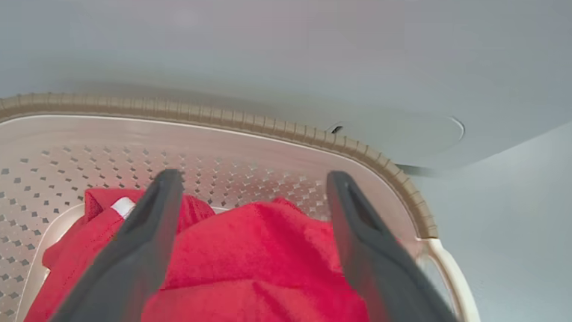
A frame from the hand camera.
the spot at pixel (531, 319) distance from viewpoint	14 inches
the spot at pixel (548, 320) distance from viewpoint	15 inches
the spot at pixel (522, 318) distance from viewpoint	14 inches
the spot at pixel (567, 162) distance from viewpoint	18 inches
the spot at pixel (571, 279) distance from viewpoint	16 inches
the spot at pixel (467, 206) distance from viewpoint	15 inches
